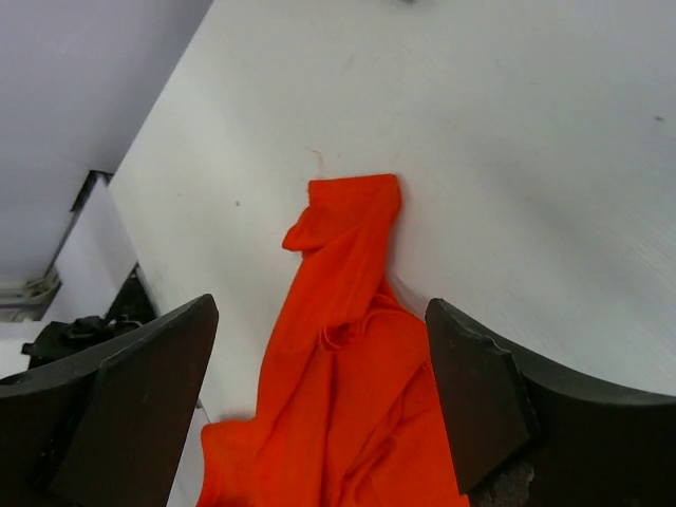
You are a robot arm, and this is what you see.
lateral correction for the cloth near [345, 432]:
Right: 0.5 in.
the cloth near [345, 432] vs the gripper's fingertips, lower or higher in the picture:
Lower.
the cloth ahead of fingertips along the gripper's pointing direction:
1.3 in.
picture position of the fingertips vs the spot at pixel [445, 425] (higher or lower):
Higher.
